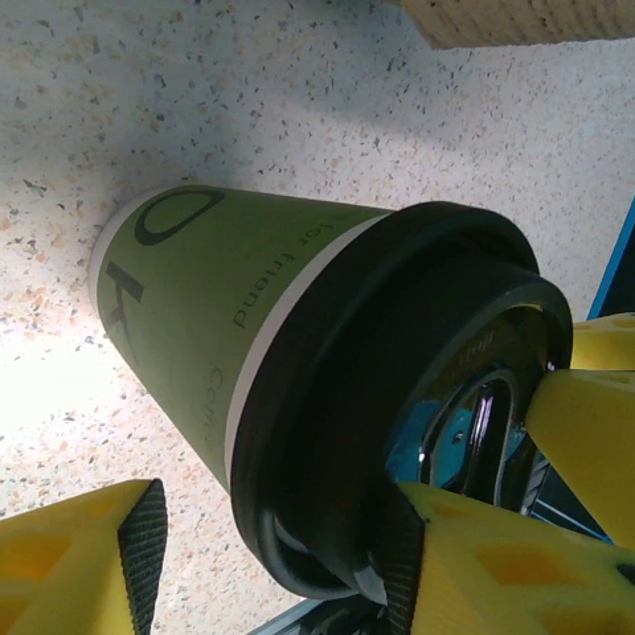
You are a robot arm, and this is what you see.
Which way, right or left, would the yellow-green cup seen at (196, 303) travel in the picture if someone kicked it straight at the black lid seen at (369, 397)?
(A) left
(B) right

(B)

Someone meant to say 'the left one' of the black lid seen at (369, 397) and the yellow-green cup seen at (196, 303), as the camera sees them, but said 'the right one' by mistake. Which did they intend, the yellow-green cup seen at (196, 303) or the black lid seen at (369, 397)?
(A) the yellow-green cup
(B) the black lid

(A)

